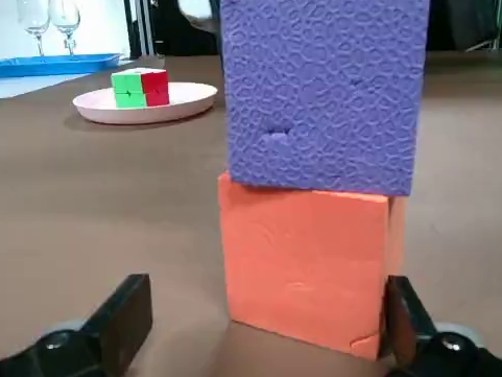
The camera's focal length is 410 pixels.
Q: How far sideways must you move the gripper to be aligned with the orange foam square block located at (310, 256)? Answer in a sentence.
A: Measured sideways from the fingers, the position of the orange foam square block located at (310, 256) is 15 mm right.
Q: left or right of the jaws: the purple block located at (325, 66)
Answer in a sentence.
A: To bring the tool in line with the purple block located at (325, 66), nudge it right.
